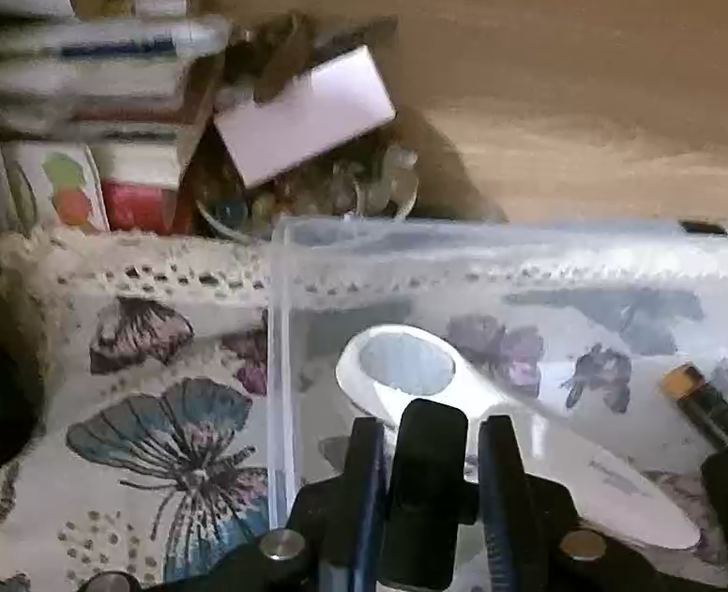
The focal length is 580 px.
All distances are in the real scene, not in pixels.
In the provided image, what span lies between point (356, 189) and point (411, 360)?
0.089 meters

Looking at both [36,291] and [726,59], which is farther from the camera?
[726,59]

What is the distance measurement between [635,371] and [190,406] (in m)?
0.204

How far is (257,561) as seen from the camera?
7.5 centimetres

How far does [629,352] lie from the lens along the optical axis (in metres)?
0.265

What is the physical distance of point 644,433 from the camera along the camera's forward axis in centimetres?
22.9

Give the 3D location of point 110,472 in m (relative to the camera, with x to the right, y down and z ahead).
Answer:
(-0.095, 0.064, 0.191)

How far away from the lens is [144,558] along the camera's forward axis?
0.172 m

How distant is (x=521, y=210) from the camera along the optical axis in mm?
373

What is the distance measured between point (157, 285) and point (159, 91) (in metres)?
0.086

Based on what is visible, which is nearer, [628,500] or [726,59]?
[628,500]

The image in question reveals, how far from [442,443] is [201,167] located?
0.573 ft

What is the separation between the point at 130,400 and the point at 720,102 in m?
0.393

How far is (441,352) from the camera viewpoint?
20.6 centimetres

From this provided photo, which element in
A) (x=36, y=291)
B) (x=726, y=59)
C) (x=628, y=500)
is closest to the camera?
(x=628, y=500)

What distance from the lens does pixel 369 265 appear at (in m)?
0.251

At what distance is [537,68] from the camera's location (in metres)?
0.307

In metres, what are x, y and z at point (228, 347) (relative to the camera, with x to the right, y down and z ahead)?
(-0.057, 0.022, 0.238)

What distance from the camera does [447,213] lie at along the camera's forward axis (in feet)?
1.205

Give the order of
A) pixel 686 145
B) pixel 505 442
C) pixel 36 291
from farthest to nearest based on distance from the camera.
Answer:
pixel 686 145, pixel 36 291, pixel 505 442

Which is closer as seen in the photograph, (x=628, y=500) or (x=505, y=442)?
(x=505, y=442)

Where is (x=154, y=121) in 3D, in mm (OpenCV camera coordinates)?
(-76, -61, 190)

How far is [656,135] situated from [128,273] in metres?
0.330
